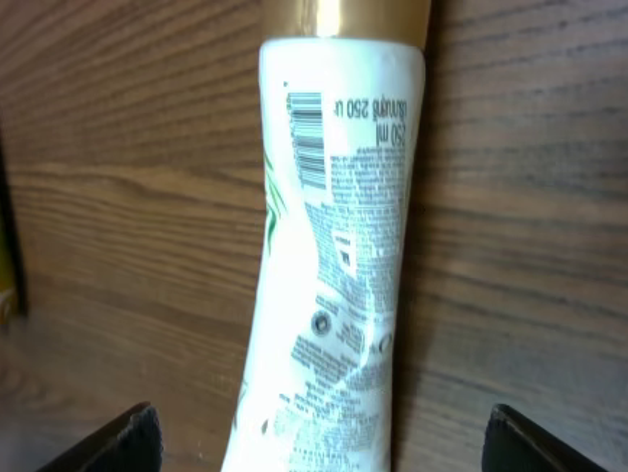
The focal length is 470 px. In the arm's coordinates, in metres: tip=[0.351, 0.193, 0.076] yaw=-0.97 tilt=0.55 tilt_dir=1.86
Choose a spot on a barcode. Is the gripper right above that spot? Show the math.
Barcode: pixel (303, 102)
Where the gripper would land: (444, 300)
Gap right in the picture ≈ -0.027 m
Gap up in the picture ≈ 0.066 m
Picture right, in the arm's axes = (cos(yaw), sin(yaw)) = (cos(-0.97), sin(-0.97)) = (0.565, -0.825)
Picture up, in the arm's axes = (-sin(yaw), cos(yaw)) = (0.825, 0.565)
Move = gap right · picture right + gap up · picture up = -0.027 · (0.565, -0.825) + 0.066 · (0.825, 0.565) = (0.039, 0.060) m
Goal = tip + move = (0.351, 0.193) + (0.039, 0.060) = (0.390, 0.253) m
Length of the move = √(0.039² + 0.060²) = 0.072 m
Lined up (within 0.02 m)? 0.072 ≥ 0.02, so no
